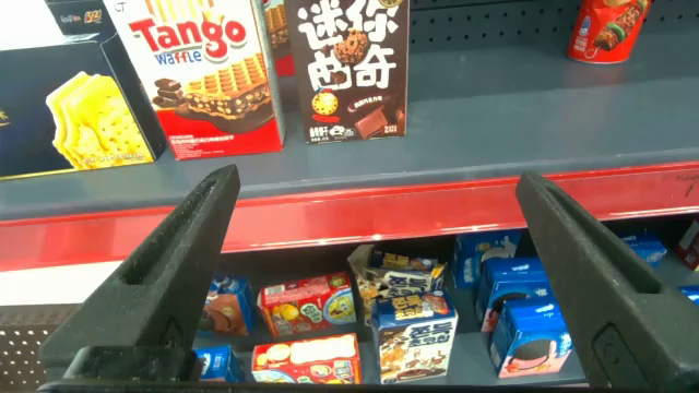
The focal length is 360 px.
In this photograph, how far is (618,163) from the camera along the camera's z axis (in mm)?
290

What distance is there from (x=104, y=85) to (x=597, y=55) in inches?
19.98

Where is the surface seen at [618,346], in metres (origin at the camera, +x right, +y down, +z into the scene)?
(0.061, 0.033, 0.079)

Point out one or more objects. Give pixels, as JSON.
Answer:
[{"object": "red waffle box", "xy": [197, 71]}, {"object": "brown cookie box", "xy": [347, 68]}]

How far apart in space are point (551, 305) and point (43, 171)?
62.1cm

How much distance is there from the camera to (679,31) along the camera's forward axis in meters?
0.486

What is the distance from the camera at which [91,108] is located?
288 millimetres

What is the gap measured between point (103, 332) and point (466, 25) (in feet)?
1.680

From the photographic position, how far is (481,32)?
46.7 cm

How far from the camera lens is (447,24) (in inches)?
18.22

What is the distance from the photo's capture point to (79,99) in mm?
283

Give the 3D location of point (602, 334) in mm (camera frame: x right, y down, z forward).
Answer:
(61, 32, 85)

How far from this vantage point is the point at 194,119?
0.297m

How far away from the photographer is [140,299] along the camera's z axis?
7.6 cm
